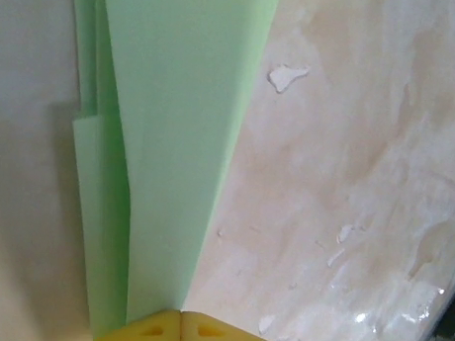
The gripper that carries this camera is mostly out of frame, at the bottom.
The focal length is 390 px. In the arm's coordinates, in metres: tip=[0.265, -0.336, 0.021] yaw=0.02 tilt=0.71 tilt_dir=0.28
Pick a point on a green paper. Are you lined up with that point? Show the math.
Green paper: pixel (191, 11)
Going straight down, the gripper lands at: (165, 320)
Gap right in the picture ≈ 0.000 m
Gap up in the picture ≈ 0.071 m
Picture right, in the arm's axes = (cos(yaw), sin(yaw)) = (cos(0.02), sin(0.02)) = (1.000, 0.020)
Picture up, in the arm's axes = (-sin(yaw), cos(yaw)) = (-0.020, 1.000)
Move = gap right × picture right + gap up × picture up = 0.000 × (1.000, 0.020) + 0.071 × (-0.020, 1.000) = (-0.001, 0.071) m
Target = tip + move = (0.265, -0.336) + (-0.001, 0.071) = (0.264, -0.265) m
Distance to move = √((-0.001)² + 0.071²) = 0.071 m
Lined up (within 0.02 m)? 0.071 ≥ 0.02, so no
